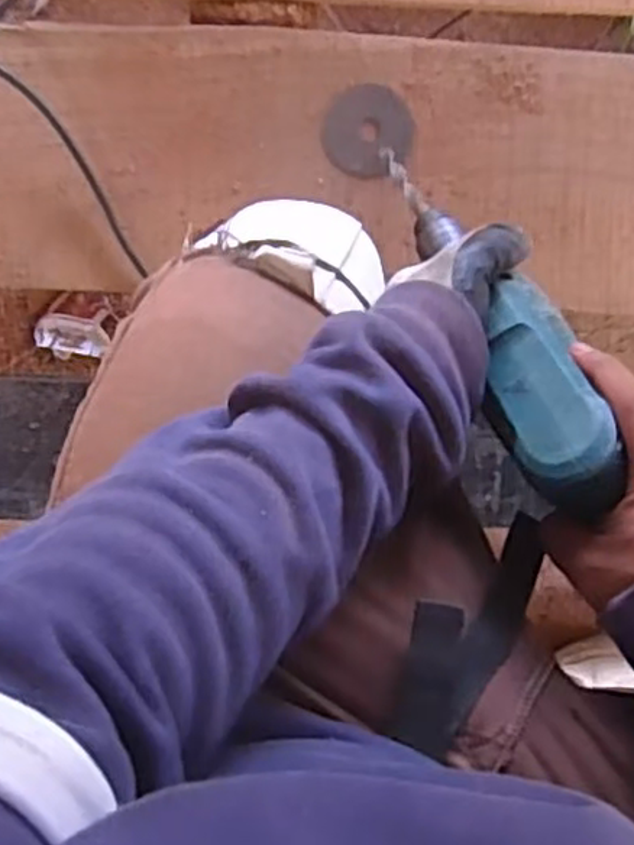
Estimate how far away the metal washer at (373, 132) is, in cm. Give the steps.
Edge pixels: (367, 83), (367, 181)
Physical span ≈ 6.7 cm
Span in the image = 181 − 83 = 98 px
Focal length ≈ 930 px
Distance from the camera = focal length × physical span / span in the image = 930 × 6.7 / 98 = 63.6 cm
